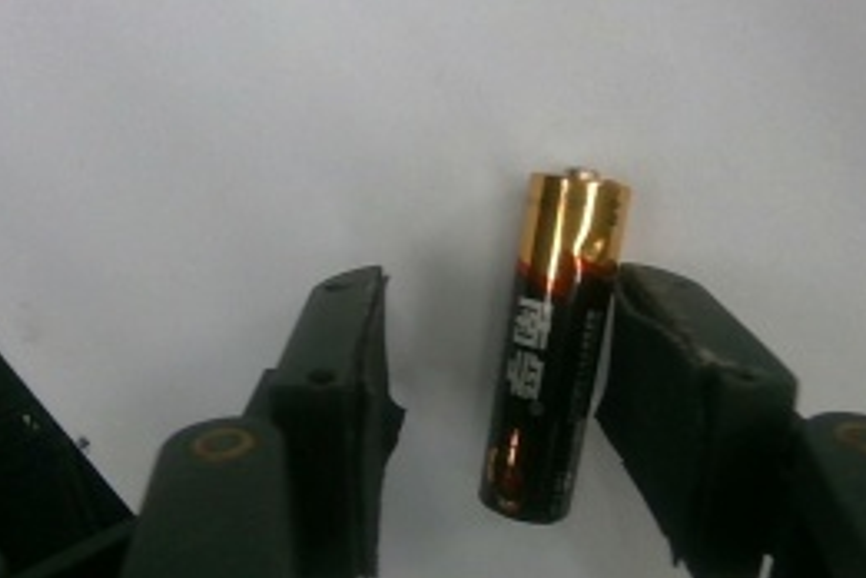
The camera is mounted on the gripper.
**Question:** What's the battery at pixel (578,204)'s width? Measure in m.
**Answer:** roughly 0.013 m

